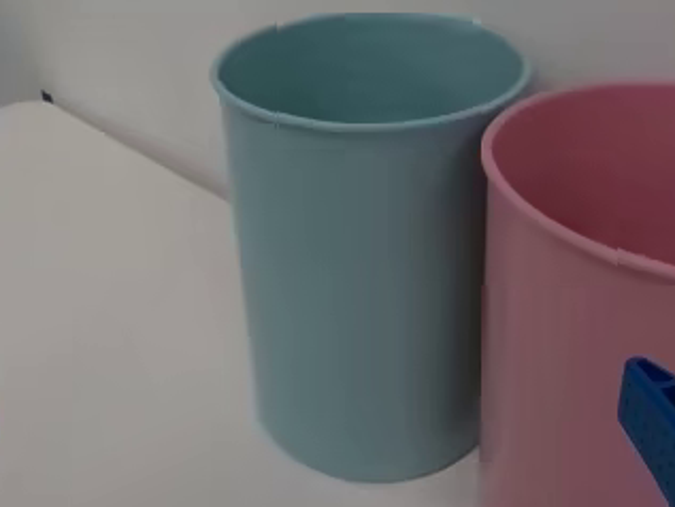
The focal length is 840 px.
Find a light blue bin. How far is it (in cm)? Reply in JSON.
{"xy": [358, 188], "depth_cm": 37.4}
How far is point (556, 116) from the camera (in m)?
0.384
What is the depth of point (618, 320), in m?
0.277
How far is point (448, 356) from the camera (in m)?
0.427
